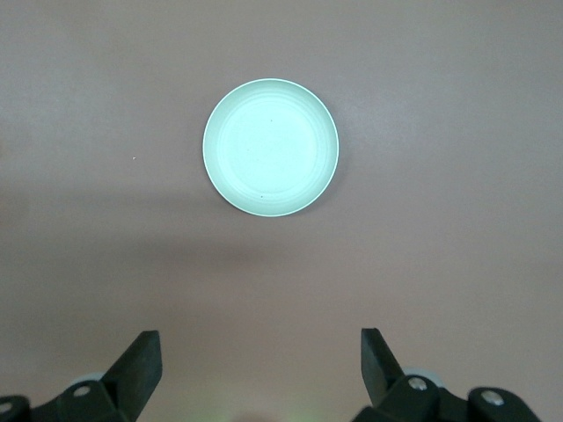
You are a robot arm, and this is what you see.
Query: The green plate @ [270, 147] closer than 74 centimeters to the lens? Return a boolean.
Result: true
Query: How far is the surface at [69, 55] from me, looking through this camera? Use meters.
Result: Depth: 0.57 meters.
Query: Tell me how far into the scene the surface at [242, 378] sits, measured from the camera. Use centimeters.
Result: Maybe 65 centimeters.
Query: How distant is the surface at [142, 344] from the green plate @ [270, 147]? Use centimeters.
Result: Best guess: 47 centimeters.
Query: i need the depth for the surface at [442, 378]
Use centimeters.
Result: Looks like 64 centimeters.
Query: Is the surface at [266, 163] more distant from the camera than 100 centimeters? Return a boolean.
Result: false
